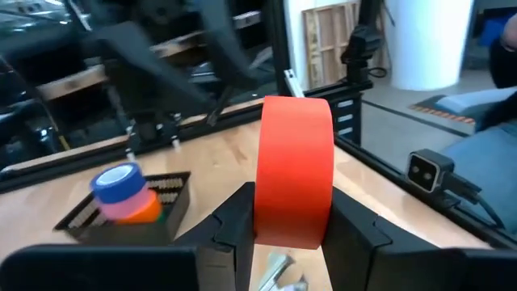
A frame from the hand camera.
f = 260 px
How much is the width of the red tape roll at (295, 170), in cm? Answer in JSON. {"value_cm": 2.7}
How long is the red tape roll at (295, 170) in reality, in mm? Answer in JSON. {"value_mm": 61}
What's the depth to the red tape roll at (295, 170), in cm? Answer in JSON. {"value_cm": 9.2}
